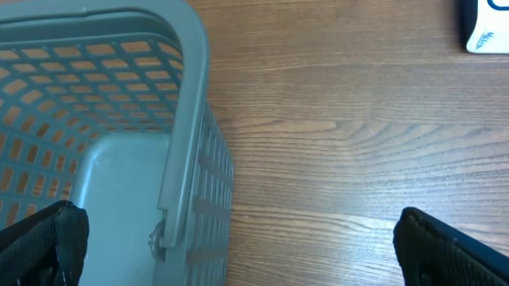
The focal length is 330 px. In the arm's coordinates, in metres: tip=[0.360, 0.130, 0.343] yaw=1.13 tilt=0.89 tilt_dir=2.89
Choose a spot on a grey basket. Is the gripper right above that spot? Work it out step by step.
Grey basket: at (182, 96)
Spot straight below the gripper: (295, 244)
Gap right in the picture: about -0.049 m
Gap up in the picture: about 0.078 m
Picture right, in the arm's axes = (cos(yaw), sin(yaw)) = (cos(1.13), sin(1.13)) = (0.427, 0.904)
Picture up, in the arm's axes = (-sin(yaw), cos(yaw)) = (-0.904, 0.427)
Move = gap right * picture right + gap up * picture up = -0.049 * (0.427, 0.904) + 0.078 * (-0.904, 0.427) = (-0.091, -0.011) m
Target = tip + move = (0.360, 0.130) + (-0.091, -0.011) = (0.269, 0.119) m
Distance to move = sqrt((-0.091)^2 + (-0.011)^2) = 0.092 m
Lined up (within 0.02 m)? 0.092 >= 0.02, so no
